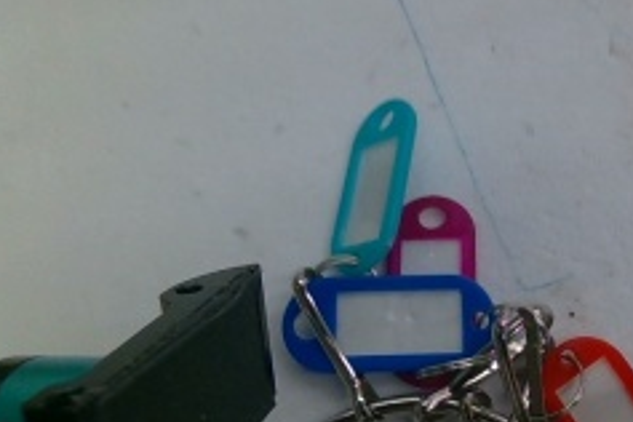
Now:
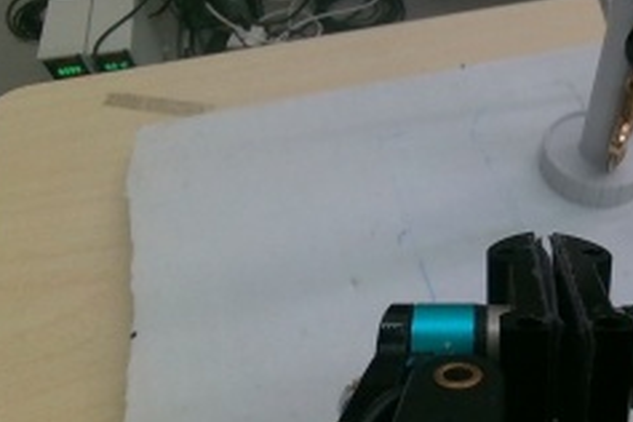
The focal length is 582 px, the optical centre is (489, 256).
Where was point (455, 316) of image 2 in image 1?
moved
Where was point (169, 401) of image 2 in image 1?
out of view
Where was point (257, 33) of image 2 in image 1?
out of view
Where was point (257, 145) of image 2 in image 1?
out of view
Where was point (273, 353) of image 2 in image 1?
[149, 61]
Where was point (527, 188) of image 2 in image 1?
out of view
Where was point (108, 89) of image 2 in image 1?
out of view
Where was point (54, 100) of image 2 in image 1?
out of view
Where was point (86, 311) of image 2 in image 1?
out of view
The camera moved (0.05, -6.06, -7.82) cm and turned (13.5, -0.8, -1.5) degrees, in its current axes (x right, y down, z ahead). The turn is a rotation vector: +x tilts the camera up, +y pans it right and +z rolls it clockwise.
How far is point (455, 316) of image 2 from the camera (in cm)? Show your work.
In image 1: it moved, so can't triangulate
Depth by eye ~ 8.9 cm
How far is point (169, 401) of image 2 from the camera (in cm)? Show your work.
In image 1: out of view, so can't triangulate
Depth by eye ~ 23.8 cm
